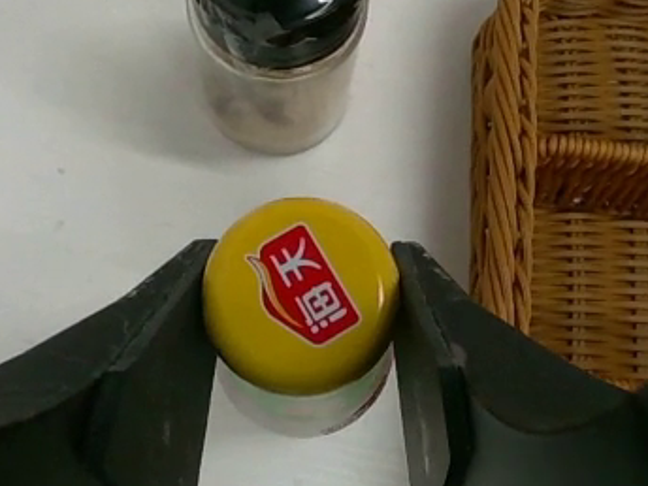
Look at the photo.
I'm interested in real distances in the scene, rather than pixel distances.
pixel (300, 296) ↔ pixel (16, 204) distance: 0.233 m.
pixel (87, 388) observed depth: 0.077 m.
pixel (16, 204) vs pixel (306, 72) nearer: Pixel (306, 72).
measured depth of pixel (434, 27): 0.342 m.
